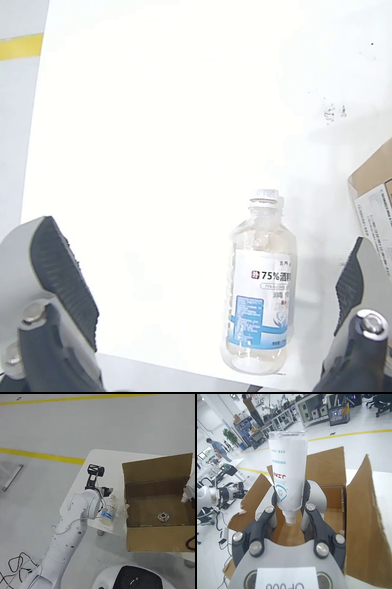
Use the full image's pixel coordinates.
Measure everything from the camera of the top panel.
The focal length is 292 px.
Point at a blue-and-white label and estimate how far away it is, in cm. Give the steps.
Pixel: (261, 292)
Opposite edges: (256, 349), (264, 252)
Apparent size = √((264 − 256)² + (349 − 252)²) = 97 px
Physical size ≈ 9.0 cm
Distance = focal length × physical size ÷ apparent size = 292 × 9.0 ÷ 97 = 27.1 cm
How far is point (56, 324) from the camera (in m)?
0.078
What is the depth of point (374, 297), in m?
0.093
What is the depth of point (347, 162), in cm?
31.7
